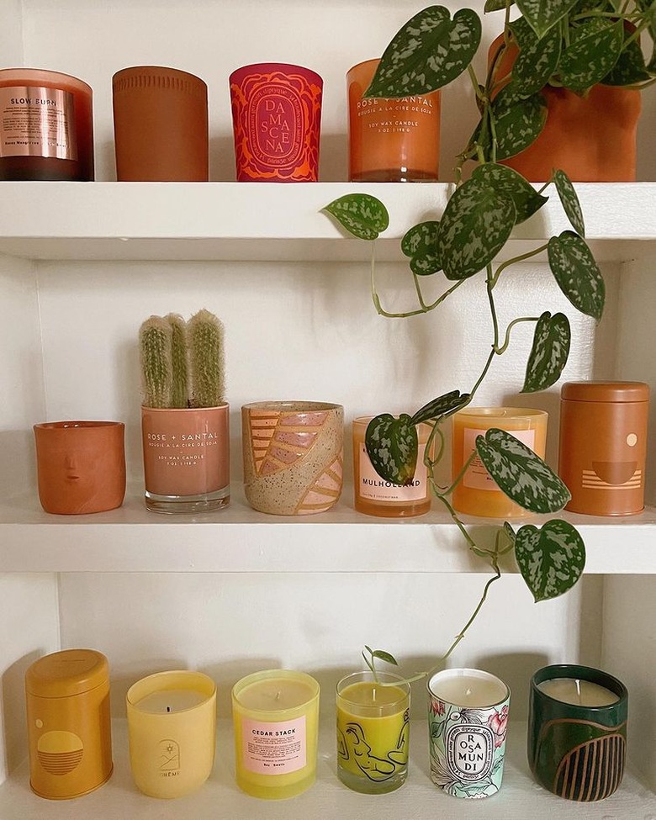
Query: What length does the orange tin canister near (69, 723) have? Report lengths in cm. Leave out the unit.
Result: 13.6
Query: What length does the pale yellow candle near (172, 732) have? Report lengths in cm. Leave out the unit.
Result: 11.5
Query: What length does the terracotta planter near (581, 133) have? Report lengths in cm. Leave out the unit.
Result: 15.0
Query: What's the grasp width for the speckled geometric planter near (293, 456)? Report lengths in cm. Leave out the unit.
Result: 8.7
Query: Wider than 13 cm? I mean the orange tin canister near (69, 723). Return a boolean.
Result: False
